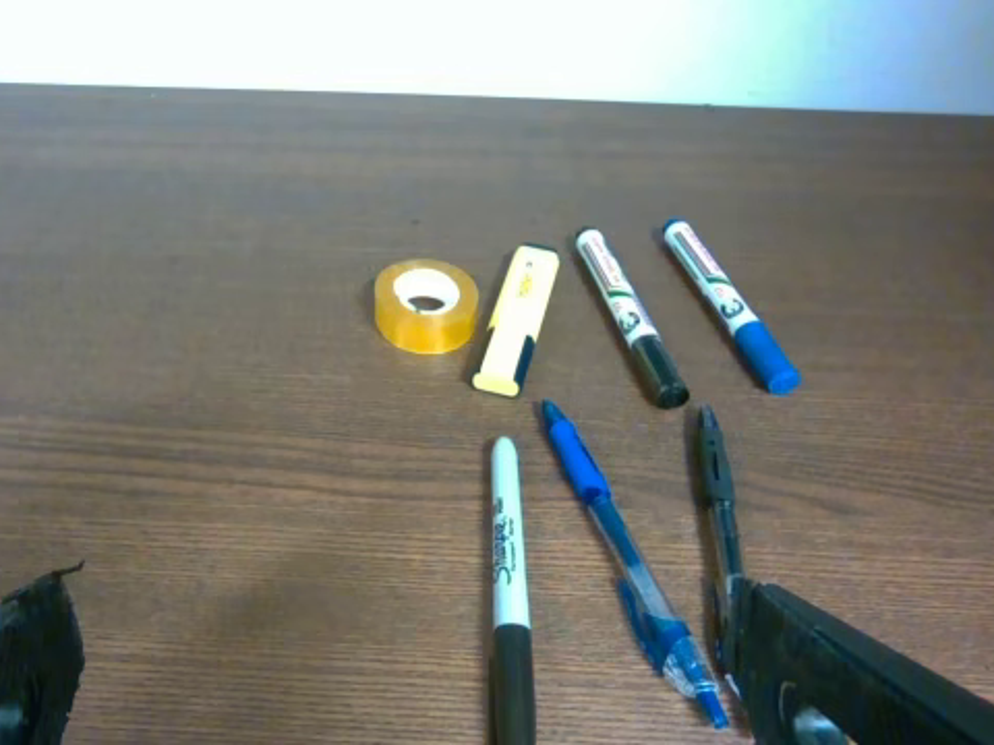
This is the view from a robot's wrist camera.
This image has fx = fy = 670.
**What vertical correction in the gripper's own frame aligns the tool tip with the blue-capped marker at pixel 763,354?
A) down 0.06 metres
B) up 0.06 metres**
A

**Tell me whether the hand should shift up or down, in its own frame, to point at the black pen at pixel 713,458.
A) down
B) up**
A

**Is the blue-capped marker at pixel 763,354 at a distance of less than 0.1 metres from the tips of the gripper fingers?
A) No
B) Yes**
A

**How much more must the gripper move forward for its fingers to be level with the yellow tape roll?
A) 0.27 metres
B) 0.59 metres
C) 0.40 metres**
A

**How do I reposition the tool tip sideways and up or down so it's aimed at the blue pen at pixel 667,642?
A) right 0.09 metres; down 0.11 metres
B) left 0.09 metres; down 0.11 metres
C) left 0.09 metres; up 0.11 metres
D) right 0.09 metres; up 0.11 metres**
A

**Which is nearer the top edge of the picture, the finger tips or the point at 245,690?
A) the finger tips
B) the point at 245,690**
A

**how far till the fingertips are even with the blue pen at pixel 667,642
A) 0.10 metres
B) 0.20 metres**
A

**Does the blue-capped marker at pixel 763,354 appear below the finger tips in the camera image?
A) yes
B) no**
B

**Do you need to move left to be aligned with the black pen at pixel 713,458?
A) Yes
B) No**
B

